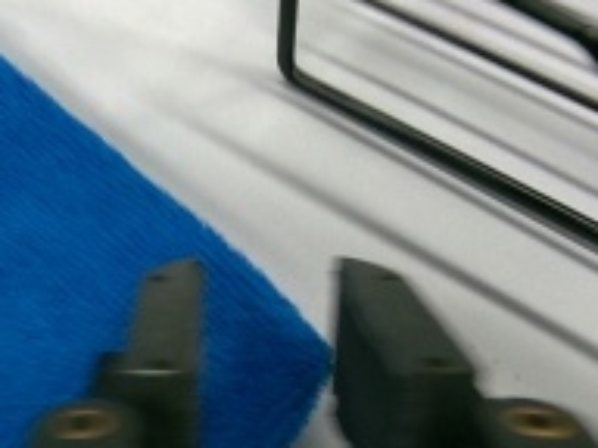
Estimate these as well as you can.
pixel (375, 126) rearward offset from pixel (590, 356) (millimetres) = 29
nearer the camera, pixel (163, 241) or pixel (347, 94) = pixel (163, 241)
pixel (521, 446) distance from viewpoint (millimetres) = 65
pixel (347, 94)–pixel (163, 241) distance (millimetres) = 74
